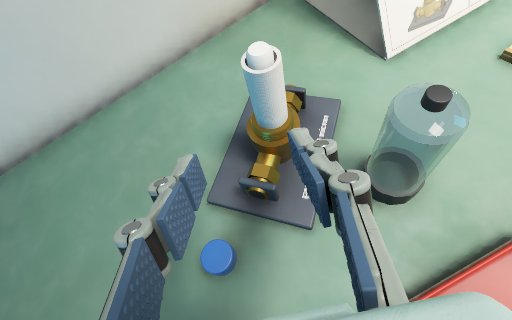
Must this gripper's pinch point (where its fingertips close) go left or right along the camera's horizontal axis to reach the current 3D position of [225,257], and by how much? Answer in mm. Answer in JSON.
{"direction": "left", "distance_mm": 23}

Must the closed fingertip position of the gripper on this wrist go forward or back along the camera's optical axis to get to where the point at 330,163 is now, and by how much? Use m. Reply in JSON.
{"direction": "back", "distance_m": 0.041}

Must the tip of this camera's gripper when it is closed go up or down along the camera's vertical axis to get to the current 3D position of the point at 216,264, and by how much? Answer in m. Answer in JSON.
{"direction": "down", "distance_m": 0.093}

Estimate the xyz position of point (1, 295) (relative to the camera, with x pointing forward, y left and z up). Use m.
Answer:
(0.306, 0.280, -0.149)

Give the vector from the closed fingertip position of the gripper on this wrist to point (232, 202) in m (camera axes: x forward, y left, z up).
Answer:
(0.133, 0.019, -0.039)

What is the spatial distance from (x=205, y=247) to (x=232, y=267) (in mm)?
33

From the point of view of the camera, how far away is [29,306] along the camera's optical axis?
295 mm

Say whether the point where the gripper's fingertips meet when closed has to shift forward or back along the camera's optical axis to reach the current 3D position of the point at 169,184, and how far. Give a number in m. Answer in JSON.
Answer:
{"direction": "back", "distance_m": 0.022}

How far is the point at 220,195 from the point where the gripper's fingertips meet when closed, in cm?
14.7

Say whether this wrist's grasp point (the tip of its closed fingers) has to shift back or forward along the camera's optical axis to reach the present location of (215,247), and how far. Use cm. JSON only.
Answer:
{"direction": "forward", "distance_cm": 10.4}

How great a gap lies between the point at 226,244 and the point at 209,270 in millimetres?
28

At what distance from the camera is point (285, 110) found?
261 mm

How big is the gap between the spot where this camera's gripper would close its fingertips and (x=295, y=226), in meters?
0.139

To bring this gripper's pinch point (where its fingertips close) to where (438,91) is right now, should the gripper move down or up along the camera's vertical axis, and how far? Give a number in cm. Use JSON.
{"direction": "up", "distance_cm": 5.2}

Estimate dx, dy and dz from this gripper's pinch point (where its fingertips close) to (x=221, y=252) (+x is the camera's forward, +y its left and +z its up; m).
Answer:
(0.101, 0.027, -0.083)

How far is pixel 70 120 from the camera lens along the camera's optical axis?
1.387ft

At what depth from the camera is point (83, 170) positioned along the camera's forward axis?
37.3cm

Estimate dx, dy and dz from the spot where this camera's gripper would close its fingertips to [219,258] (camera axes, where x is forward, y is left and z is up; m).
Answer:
(0.098, 0.029, -0.088)

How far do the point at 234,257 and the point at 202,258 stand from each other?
3.1 cm

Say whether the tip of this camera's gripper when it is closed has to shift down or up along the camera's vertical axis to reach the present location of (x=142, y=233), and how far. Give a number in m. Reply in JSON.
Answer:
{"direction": "down", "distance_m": 0.023}
